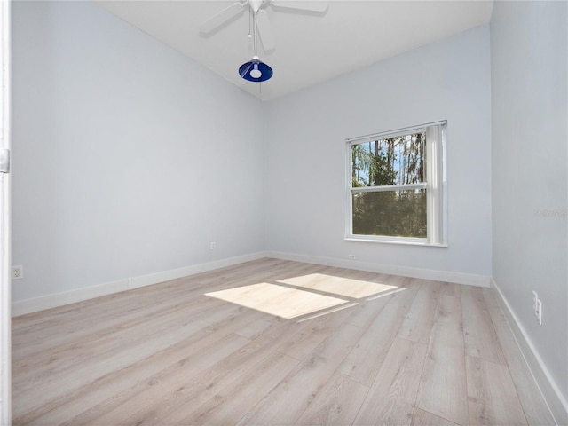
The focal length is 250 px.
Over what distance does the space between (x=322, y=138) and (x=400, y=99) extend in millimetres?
1239

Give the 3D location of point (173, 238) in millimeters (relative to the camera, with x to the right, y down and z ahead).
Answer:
(-1456, 333, 3248)

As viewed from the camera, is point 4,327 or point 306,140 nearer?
point 4,327

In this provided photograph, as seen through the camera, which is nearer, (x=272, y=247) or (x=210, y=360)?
(x=210, y=360)

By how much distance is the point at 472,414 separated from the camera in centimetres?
106

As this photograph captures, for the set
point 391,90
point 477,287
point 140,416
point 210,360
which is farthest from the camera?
point 391,90

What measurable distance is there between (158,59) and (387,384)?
3972 mm

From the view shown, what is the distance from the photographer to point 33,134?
215 centimetres

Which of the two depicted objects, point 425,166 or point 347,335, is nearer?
point 347,335

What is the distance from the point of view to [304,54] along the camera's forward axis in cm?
337

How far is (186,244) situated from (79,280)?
1209mm

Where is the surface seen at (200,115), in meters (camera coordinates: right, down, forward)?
(-1.22, -1.42, 3.60)

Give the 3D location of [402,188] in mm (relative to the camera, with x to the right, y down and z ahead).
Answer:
(1655, -341, 3441)

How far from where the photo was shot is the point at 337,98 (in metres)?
3.94

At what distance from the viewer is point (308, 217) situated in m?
4.27

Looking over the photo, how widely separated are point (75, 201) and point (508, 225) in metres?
3.87

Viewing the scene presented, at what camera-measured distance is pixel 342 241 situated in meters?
3.89

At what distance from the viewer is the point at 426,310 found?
2.20 metres

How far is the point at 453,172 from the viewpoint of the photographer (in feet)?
9.87

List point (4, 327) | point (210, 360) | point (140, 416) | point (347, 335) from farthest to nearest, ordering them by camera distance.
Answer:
point (347, 335) → point (210, 360) → point (140, 416) → point (4, 327)

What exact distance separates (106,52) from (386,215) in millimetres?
3936

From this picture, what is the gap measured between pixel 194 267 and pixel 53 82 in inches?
97.1

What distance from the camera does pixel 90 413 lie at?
108cm
